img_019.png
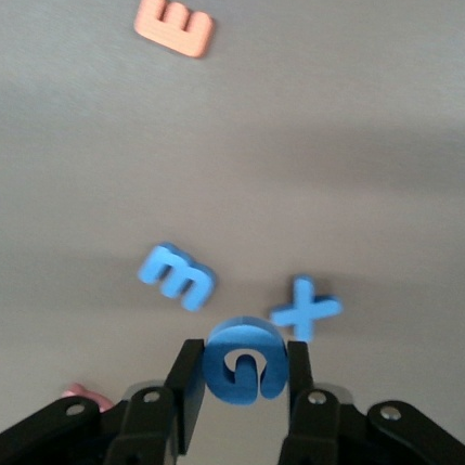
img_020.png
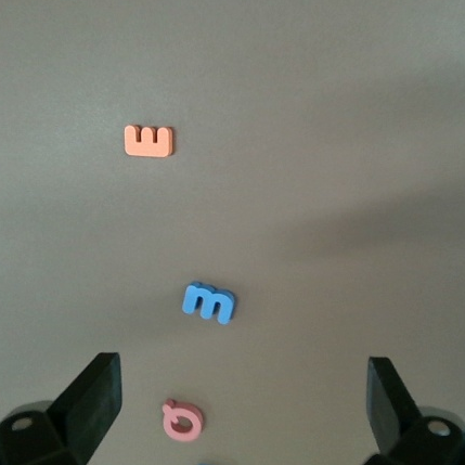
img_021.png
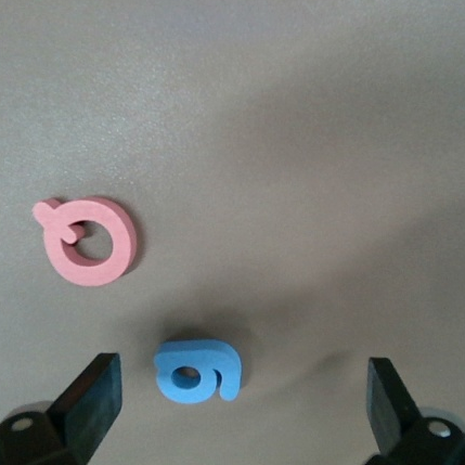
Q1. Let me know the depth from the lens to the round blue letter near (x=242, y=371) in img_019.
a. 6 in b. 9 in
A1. a. 6 in

